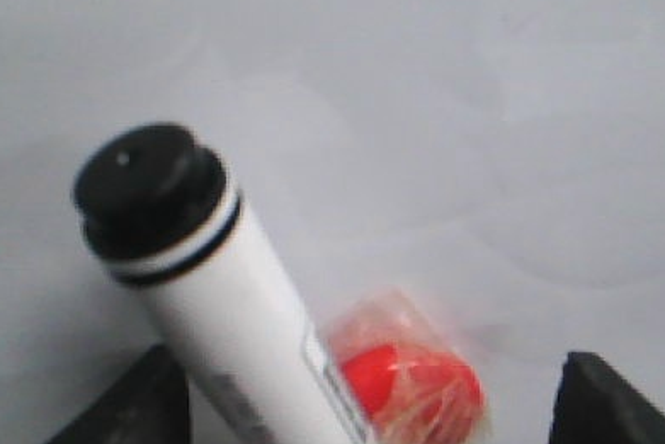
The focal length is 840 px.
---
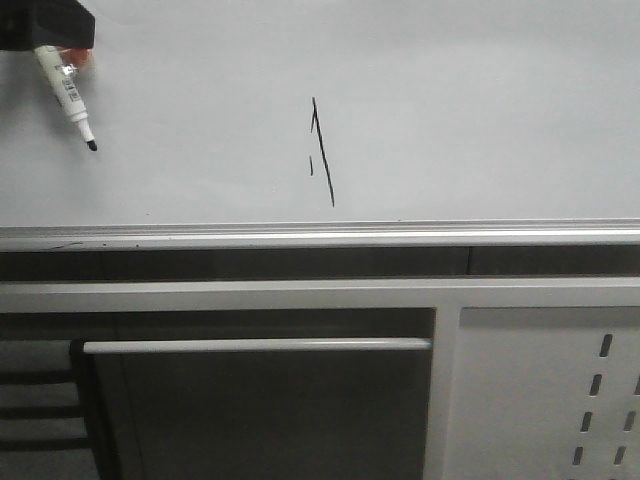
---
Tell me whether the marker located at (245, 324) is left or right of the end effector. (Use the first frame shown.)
left
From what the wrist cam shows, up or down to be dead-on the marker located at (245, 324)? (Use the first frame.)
up
